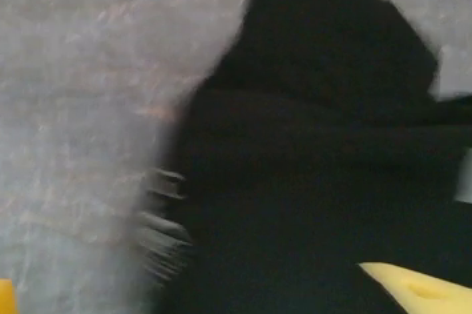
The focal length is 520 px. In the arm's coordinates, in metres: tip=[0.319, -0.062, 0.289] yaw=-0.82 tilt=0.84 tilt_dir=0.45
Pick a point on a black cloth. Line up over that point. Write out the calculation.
Black cloth: at (317, 153)
Going straight down, the gripper lands at: (55, 287)
Error right in the image ≈ 0.191 m
Error up in the image ≈ 0.097 m
Image right, in the arm's axes = (cos(yaw), sin(yaw)) = (cos(-0.82), sin(-0.82)) = (0.682, -0.731)
Image up, in the arm's axes = (-sin(yaw), cos(yaw)) = (0.731, 0.682)
Move = error right · image right + error up · image up = 0.191 · (0.682, -0.731) + 0.097 · (0.731, 0.682) = (0.201, -0.073) m
New position = tip + move = (0.319, -0.062) + (0.201, -0.073) = (0.520, -0.135) m
Length of the move = √(0.201² + (-0.073)²) = 0.214 m
Lined up before the move (within 0.02 m)? 0.214 ≥ 0.02, so no
